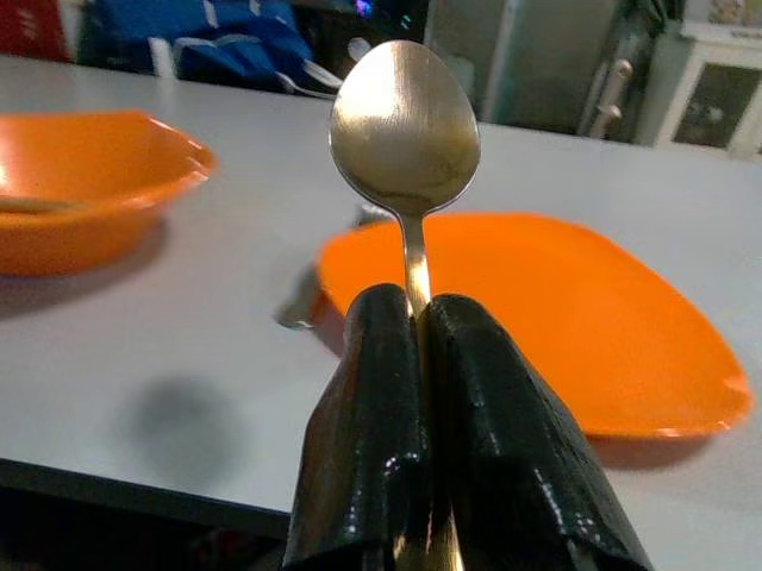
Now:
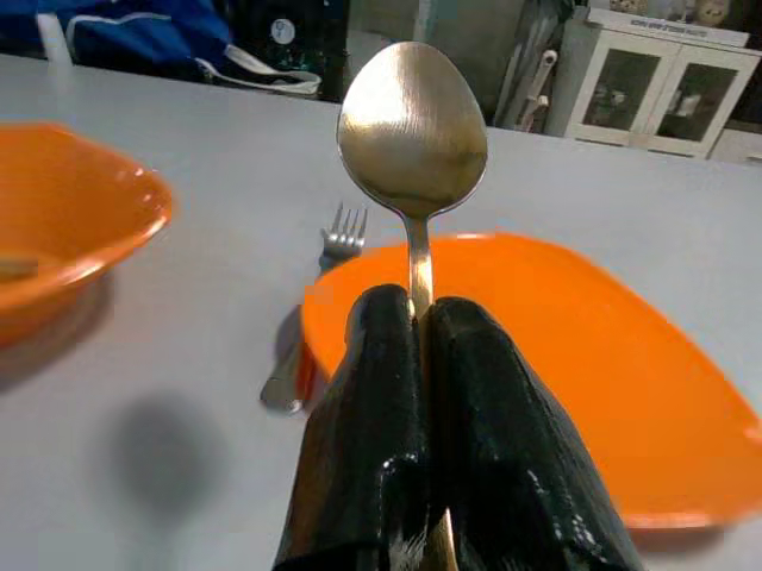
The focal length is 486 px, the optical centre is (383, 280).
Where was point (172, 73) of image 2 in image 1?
[257, 86]
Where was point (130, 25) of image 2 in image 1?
[226, 47]
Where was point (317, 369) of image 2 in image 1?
[330, 304]
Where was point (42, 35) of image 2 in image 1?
[152, 54]
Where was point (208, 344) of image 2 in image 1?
[238, 281]
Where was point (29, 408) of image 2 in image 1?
[91, 310]
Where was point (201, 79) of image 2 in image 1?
[280, 89]
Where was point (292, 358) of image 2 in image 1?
[308, 292]
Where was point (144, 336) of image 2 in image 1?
[188, 272]
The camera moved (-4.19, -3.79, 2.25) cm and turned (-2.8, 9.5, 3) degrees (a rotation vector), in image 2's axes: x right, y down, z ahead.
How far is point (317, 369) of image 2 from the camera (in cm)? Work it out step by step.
In image 1: (330, 304)
Lens distortion: small
With the camera's turn undone = (330, 304) rotated by (2.8, -9.5, -3) degrees = (247, 286)
Disparity in y = 286 - 369 = -83 px
Pixels from centre = 286 - 280 = 6 px
Depth = (focal length · move down - pixels from centre · move ahead) / disparity = (486 · (-3.79) - 6 · 2.25) / (-83) = (-1841.94 - 13.5) / (-83) = -1855.44 / (-83) = 22.4 cm
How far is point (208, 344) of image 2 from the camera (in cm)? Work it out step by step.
In image 1: (238, 281)
Lens distortion: small
With the camera's turn undone = (238, 281) rotated by (2.8, -9.5, -3) degrees = (144, 267)
Disparity in y = 267 - 344 = -77 px
Pixels from centre = 267 - 280 = -13 px
Depth = (focal length · move down - pixels from centre · move ahead) / disparity = (486 · (-3.79) - (-13) · 2.25) / (-77) = (-1841.94 - (-29.25)) / (-77) = -1812.69 / (-77) = 23.5 cm
